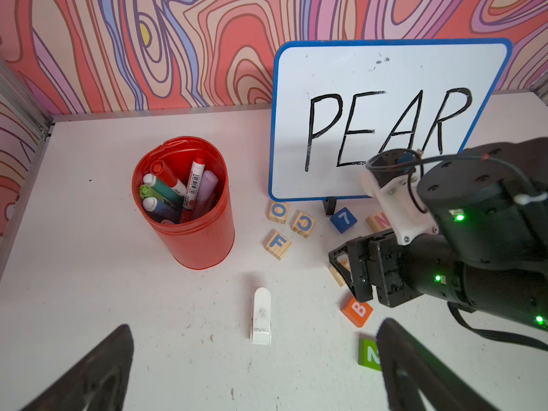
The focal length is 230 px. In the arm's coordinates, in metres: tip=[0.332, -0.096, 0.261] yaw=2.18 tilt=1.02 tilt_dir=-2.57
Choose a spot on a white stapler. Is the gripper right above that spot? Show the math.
White stapler: at (260, 315)
Going straight down, the gripper lands at: (235, 353)
Error right in the image: about 0.031 m
Error up in the image: about 0.037 m
Image right, in the arm's axes = (cos(yaw), sin(yaw)) = (cos(2.18), sin(2.18)) = (-0.572, 0.820)
Image up, in the arm's axes = (-sin(yaw), cos(yaw)) = (-0.820, -0.572)
Move = error right * image right + error up * image up = 0.031 * (-0.572, 0.820) + 0.037 * (-0.820, -0.572) = (-0.048, 0.004) m
New position = tip + move = (0.332, -0.096) + (-0.048, 0.004) = (0.284, -0.092) m
Distance to move = sqrt((-0.048)^2 + 0.004^2) = 0.048 m
Lined up (within 0.02 m)? 0.048 >= 0.02, so no
